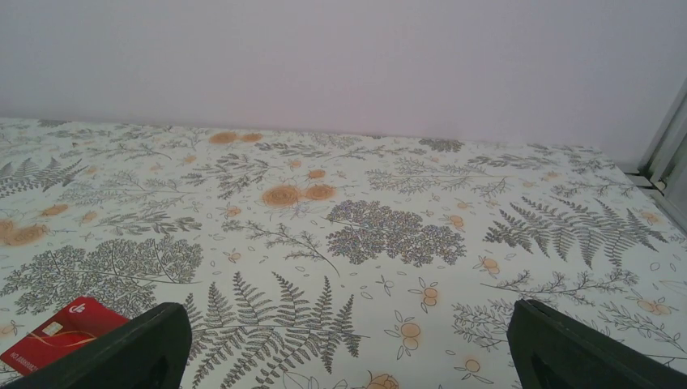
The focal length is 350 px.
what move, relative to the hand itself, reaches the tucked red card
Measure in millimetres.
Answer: 189 to the left, 111 down, 106 forward
